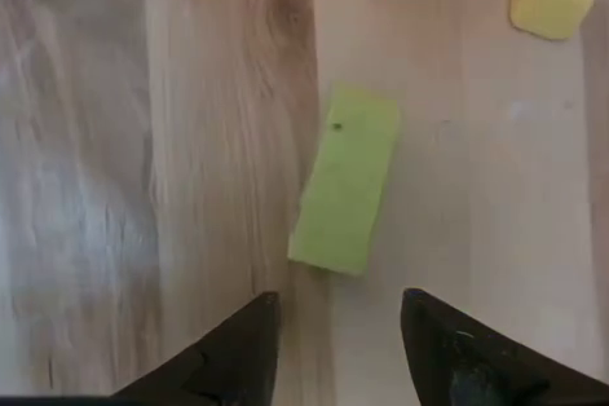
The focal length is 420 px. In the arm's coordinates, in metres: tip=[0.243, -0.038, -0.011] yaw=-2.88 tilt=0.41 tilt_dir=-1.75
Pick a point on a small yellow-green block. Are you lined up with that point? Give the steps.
Small yellow-green block: at (331, 237)
Where the gripper would land: (338, 302)
Error right in the picture ≈ -0.003 m
Error up in the picture ≈ 0.018 m
Picture right, in the arm's axes = (cos(yaw), sin(yaw)) = (cos(-2.88), sin(-2.88)) = (-0.966, -0.259)
Picture up, in the arm's axes = (-sin(yaw), cos(yaw)) = (0.259, -0.966)
Move = error right * picture right + error up * picture up = -0.003 * (-0.966, -0.259) + 0.018 * (0.259, -0.966) = (0.008, -0.017) m
New position = tip + move = (0.243, -0.038) + (0.008, -0.017) = (0.251, -0.055) m
Distance to move = sqrt(0.008^2 + (-0.017)^2) = 0.019 m
Lined up (within 0.02 m)? 0.019 < 0.02, so yes
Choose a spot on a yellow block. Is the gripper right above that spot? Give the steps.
Yellow block: at (550, 16)
Where the gripper would land: (338, 302)
Error right in the picture ≈ 0.064 m
Error up in the picture ≈ 0.084 m
Picture right, in the arm's axes = (cos(yaw), sin(yaw)) = (cos(-2.88), sin(-2.88)) = (-0.966, -0.259)
Picture up, in the arm's axes = (-sin(yaw), cos(yaw)) = (0.259, -0.966)
Move = error right * picture right + error up * picture up = 0.064 * (-0.966, -0.259) + 0.084 * (0.259, -0.966) = (-0.040, -0.098) m
New position = tip + move = (0.243, -0.038) + (-0.040, -0.098) = (0.203, -0.136) m
Distance to move = sqrt((-0.040)^2 + (-0.098)^2) = 0.106 m
Lined up (within 0.02 m)? 0.106 >= 0.02, so no
